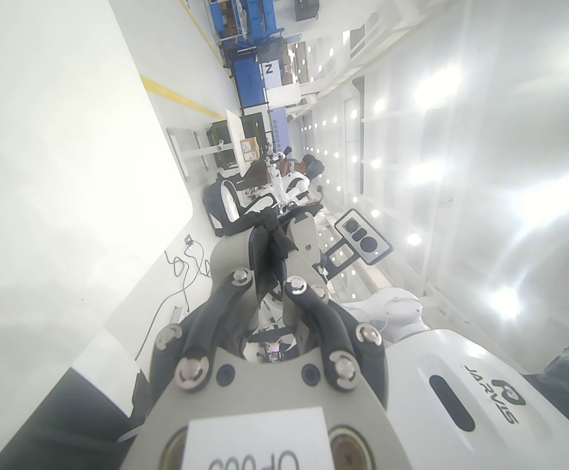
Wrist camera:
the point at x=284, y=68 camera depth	5.98 m
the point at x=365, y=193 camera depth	6.27 m
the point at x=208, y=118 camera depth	3.22 m
